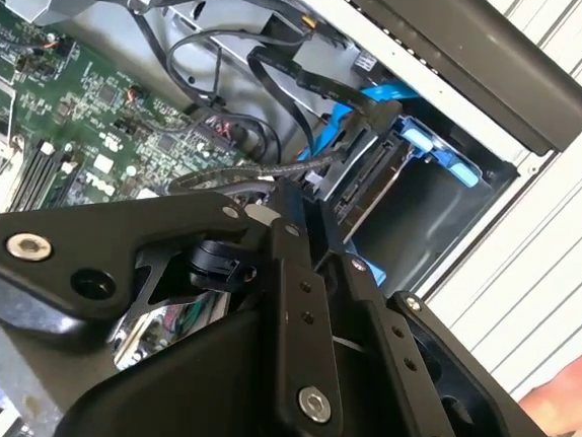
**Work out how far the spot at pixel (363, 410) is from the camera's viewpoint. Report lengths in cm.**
Roughly 7.7 cm from the viewpoint.

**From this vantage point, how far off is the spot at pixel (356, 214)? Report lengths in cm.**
It's 22.5 cm away.

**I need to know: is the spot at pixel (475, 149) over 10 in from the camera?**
no

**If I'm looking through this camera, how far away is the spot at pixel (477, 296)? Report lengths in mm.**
Looks like 400 mm.

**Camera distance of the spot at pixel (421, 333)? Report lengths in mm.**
108 mm from the camera.

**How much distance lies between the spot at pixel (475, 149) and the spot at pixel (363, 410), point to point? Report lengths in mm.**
~168 mm

